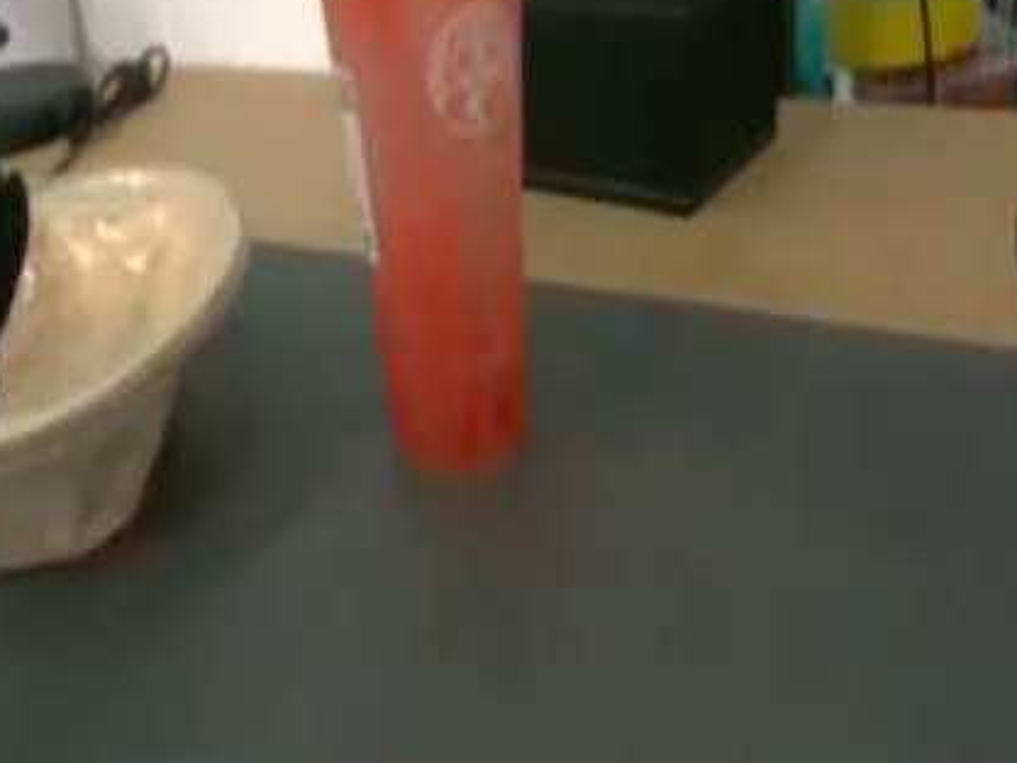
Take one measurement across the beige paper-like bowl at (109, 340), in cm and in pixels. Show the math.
Real span ≈ 17.2 cm
Edge pixels: (48, 562), (156, 170)
Span in pixels = √((156 − 48)² + (562 − 170)²) = 407 px
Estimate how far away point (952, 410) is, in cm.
46.4
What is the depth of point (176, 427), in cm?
52.5
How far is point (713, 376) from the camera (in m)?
0.507
